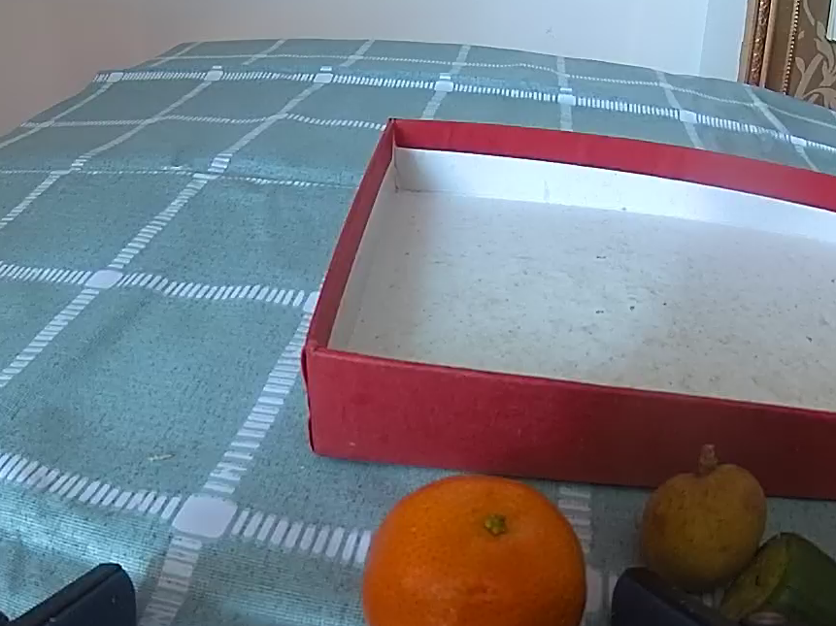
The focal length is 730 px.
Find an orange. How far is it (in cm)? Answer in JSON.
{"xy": [478, 582], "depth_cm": 12.3}
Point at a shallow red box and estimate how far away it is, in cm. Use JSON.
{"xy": [686, 432], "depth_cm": 16.2}
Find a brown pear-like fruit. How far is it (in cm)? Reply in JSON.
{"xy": [706, 529], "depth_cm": 14.4}
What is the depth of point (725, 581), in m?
0.145
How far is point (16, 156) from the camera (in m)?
0.393
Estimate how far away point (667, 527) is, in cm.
15.0
